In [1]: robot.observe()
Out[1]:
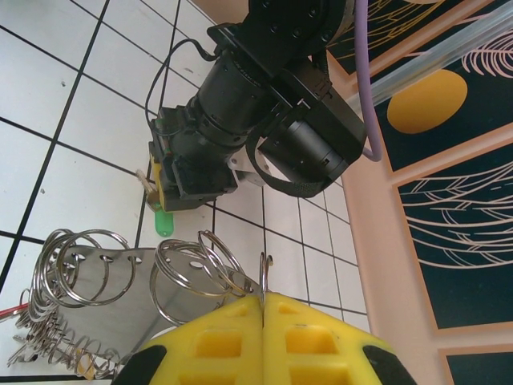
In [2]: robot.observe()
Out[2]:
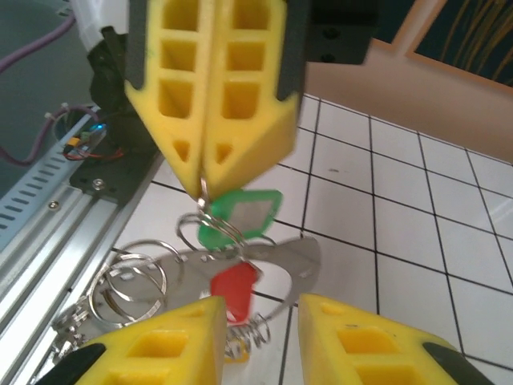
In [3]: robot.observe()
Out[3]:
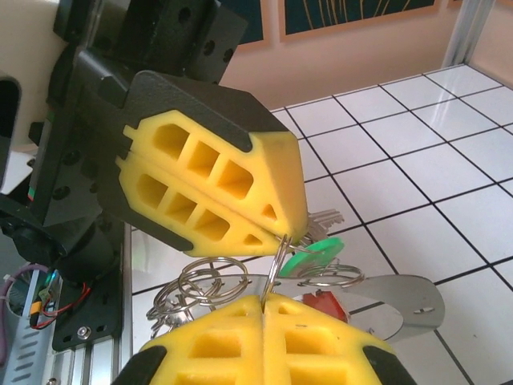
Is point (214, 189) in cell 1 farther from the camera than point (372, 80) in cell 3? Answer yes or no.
no
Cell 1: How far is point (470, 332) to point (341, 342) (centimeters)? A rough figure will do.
63
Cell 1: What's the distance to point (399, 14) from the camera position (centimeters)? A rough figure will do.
68
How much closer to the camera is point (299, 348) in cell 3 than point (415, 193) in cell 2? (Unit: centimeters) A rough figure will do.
42
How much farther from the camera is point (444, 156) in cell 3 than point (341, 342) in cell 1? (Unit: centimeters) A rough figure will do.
41
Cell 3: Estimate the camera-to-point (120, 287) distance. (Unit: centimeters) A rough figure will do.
37
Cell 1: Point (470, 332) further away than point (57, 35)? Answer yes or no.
yes
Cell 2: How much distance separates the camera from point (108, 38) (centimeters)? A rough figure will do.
29
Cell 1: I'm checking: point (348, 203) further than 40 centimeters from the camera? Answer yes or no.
yes
